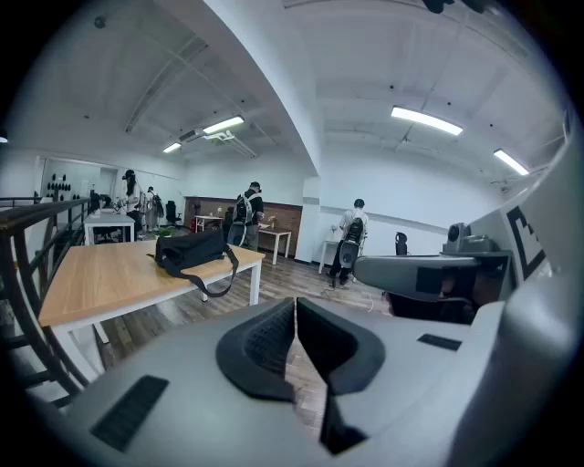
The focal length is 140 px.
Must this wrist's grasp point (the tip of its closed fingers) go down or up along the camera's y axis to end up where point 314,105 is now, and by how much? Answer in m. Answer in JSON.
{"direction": "up", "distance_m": 2.096}

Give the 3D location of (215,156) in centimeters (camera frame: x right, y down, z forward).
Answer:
(-270.8, -266.9, 416.1)

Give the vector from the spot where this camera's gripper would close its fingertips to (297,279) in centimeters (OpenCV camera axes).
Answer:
(7.5, 80.5, 227.1)

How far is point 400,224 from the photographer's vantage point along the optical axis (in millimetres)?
2639

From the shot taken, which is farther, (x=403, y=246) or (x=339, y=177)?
(x=339, y=177)

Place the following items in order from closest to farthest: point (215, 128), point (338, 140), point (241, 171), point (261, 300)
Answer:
point (261, 300)
point (215, 128)
point (338, 140)
point (241, 171)

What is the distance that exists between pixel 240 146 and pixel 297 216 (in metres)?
2.402

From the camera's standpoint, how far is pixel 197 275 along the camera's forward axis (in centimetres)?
53.9

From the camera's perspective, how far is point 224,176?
13.379ft

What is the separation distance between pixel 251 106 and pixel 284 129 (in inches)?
66.56

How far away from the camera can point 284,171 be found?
3.452 metres

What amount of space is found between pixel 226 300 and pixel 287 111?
7.141 ft

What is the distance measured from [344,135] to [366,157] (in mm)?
713

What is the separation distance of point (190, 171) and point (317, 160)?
5291 millimetres

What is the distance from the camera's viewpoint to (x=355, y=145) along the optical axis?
2782 millimetres

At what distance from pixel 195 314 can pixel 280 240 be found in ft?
8.859

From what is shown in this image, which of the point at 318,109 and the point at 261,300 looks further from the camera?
the point at 318,109

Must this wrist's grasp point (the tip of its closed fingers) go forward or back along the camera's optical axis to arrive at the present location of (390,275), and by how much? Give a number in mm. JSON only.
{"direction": "back", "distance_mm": 21}

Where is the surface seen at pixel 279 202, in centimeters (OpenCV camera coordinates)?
(-33.1, -75.2, 354.7)

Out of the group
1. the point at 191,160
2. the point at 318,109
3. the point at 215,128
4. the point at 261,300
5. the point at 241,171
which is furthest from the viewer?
the point at 191,160

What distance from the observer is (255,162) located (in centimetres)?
370.3

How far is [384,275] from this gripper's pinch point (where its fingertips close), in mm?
68

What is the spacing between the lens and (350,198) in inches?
115.04

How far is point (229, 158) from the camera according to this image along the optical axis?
3978mm

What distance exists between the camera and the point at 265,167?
11.830ft

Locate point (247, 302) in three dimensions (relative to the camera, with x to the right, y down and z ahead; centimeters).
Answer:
(-53.4, 85.0, 150.2)

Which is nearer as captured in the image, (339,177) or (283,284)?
(283,284)
